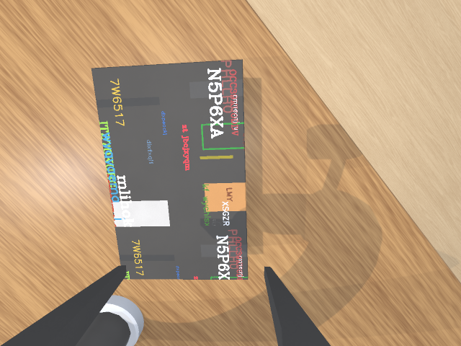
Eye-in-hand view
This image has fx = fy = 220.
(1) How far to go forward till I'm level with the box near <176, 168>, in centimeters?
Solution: 9.5 centimeters
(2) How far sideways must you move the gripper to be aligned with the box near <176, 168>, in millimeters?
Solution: 35 millimeters to the left
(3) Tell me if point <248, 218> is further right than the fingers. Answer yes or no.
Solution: Yes
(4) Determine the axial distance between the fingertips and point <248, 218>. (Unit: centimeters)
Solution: 16.6 centimeters
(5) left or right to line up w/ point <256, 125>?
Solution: Right
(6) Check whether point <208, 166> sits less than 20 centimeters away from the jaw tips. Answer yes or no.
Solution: Yes
